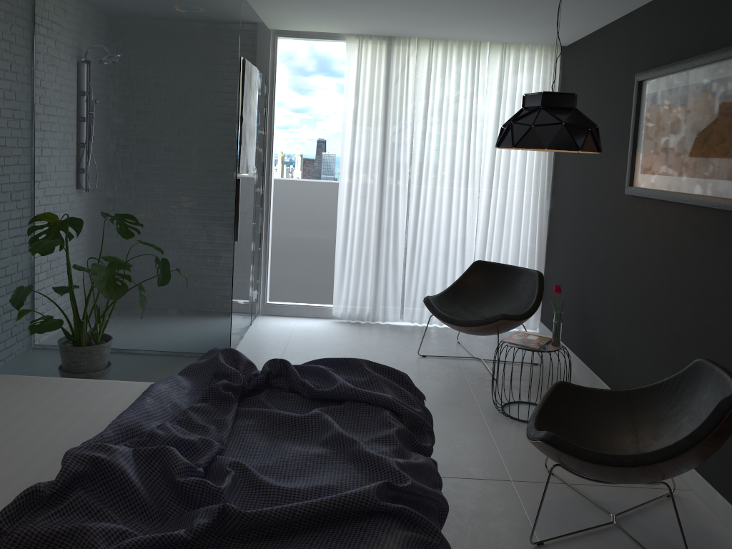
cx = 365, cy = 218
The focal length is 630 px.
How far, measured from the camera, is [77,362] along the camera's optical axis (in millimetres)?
3704

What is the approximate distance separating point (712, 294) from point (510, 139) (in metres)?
1.27

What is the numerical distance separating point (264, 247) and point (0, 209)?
2.17 meters

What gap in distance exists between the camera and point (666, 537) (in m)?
2.58

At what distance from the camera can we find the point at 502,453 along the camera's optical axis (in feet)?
10.6

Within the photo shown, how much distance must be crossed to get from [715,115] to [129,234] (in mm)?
3369

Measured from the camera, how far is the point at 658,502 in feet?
9.36

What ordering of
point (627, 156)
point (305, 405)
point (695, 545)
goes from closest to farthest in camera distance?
point (305, 405) < point (695, 545) < point (627, 156)

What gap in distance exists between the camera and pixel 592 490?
293cm

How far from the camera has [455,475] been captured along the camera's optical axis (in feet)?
9.84

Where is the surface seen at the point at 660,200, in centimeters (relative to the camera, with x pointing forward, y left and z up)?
(346, -162, 10)

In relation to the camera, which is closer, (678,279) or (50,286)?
(678,279)

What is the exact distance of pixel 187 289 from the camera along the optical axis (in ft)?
14.5

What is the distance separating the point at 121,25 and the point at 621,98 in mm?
3337

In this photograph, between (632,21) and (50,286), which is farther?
(50,286)

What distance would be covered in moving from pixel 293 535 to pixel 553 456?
48.6 inches

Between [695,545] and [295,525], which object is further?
[695,545]

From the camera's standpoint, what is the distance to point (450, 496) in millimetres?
2808

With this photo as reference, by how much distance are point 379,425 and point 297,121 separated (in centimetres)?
378

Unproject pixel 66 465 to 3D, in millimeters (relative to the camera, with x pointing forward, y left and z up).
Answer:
(1580, 748, -618)

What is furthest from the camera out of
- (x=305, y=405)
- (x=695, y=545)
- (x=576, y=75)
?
(x=576, y=75)

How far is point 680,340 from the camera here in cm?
317

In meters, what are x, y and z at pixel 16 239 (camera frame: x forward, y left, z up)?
(4.19, 2.32, -0.14)
